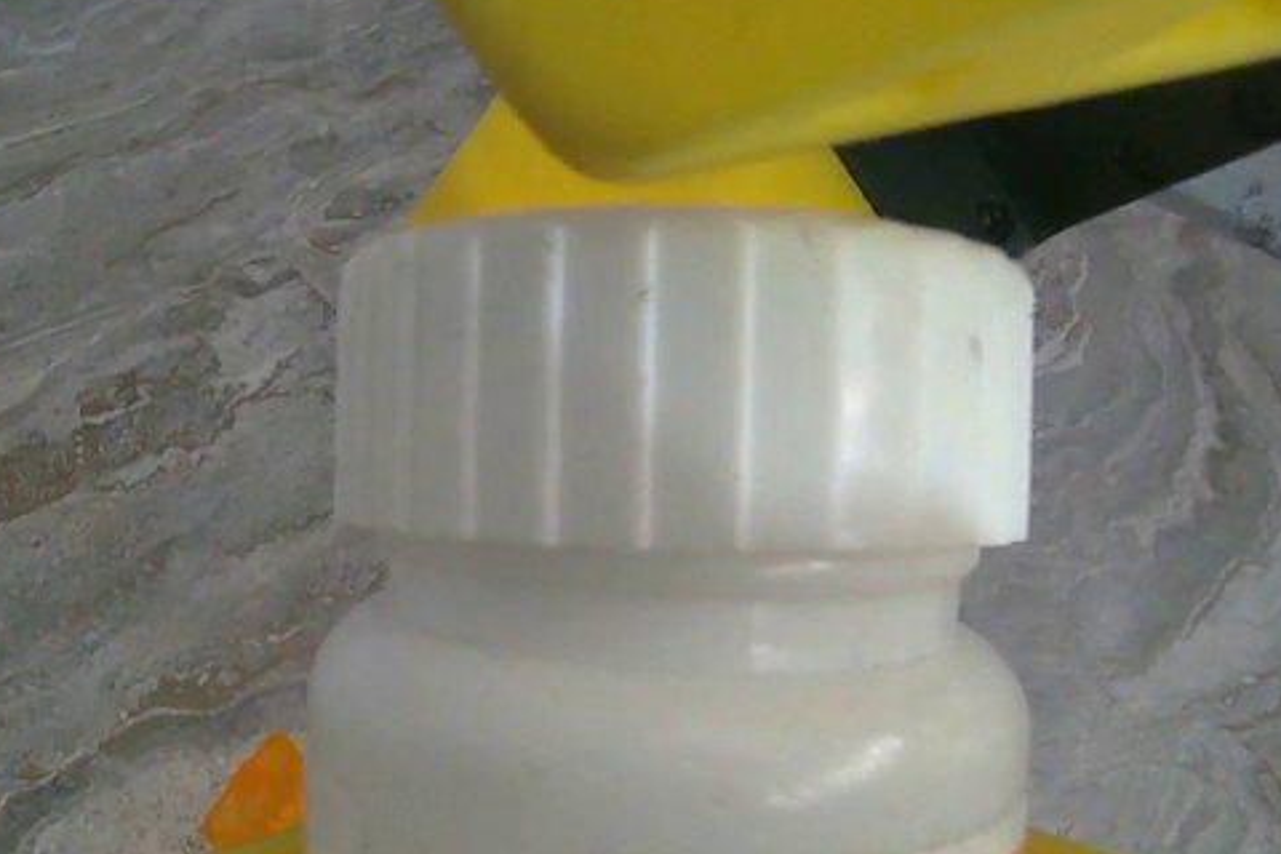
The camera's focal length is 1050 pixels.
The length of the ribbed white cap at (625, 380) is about 37 mm.
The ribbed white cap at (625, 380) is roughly 15 mm across.
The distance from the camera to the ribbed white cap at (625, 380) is 45 mm.
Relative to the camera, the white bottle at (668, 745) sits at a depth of 46 mm.
